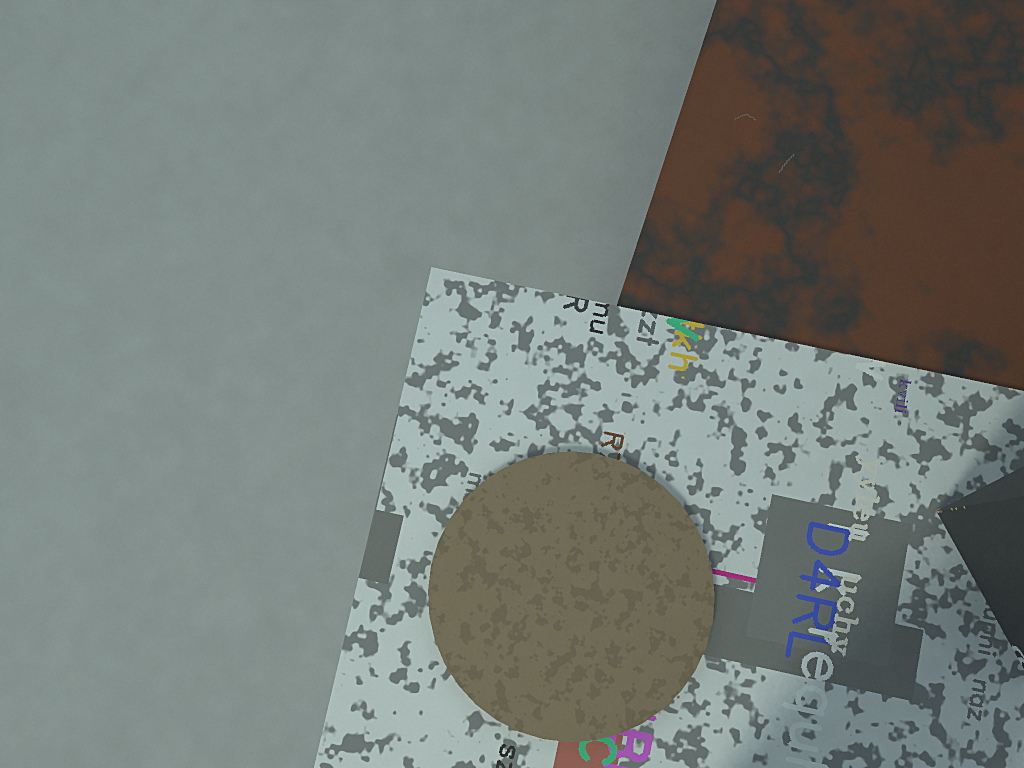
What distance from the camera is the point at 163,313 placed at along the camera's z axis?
1.11 m

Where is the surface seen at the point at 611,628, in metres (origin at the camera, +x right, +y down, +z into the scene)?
(0.030, 0.074, 0.374)

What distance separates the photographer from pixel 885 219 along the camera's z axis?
39.9 centimetres

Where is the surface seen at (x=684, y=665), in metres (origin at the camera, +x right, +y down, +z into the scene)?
(0.052, 0.085, 0.371)

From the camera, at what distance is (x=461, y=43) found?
3.751 feet

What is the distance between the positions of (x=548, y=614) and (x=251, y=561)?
741 millimetres

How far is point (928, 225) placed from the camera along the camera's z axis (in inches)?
15.69

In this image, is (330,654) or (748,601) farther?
(330,654)

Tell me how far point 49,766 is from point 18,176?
526mm

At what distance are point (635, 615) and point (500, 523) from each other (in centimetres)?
5.0

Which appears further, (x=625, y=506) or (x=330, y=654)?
(x=330, y=654)

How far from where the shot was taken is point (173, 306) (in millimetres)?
1109

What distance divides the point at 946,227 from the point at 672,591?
14.8 centimetres

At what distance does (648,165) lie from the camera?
1.12 meters

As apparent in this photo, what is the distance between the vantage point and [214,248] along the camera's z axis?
1116 millimetres

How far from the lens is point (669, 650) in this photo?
37.2cm
